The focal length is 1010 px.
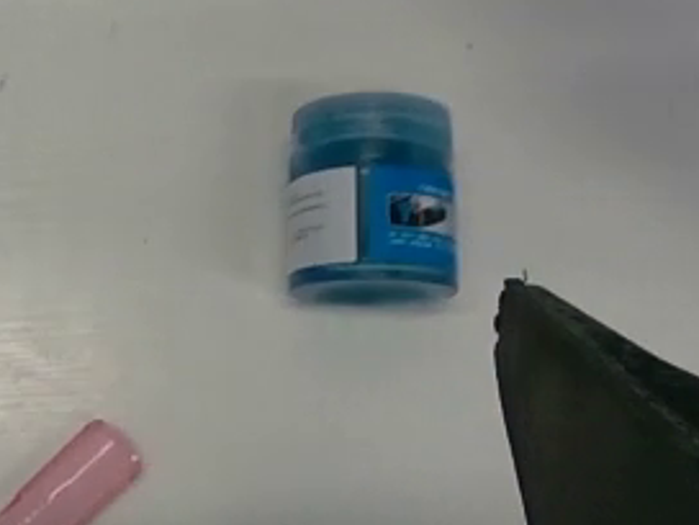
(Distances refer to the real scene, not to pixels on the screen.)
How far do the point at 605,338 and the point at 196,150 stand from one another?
1.024ft

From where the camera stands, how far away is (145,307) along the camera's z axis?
39.5 cm

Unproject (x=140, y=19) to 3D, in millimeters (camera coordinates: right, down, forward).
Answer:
(-89, -103, 416)

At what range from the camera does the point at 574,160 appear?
0.46m

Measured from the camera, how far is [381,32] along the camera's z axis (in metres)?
0.45

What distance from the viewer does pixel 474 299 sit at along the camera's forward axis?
1.423 feet

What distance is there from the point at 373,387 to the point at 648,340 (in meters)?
0.13

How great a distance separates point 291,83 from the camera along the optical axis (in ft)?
1.41

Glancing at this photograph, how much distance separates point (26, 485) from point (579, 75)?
29.6cm

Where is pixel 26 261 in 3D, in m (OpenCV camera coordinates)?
(-0.126, 0.000, 0.386)

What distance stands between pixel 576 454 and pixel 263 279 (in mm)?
303

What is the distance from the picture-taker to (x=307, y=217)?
373 millimetres

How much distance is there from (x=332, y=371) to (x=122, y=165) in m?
0.12

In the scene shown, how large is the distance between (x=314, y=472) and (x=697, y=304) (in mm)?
188

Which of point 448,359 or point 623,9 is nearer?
point 448,359

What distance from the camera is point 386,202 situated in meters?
0.36

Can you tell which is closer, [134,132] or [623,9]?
[134,132]

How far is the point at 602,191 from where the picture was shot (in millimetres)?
460

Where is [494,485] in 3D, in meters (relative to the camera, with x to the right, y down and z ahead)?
(0.057, 0.089, 0.421)

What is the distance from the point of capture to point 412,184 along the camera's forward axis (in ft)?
1.21
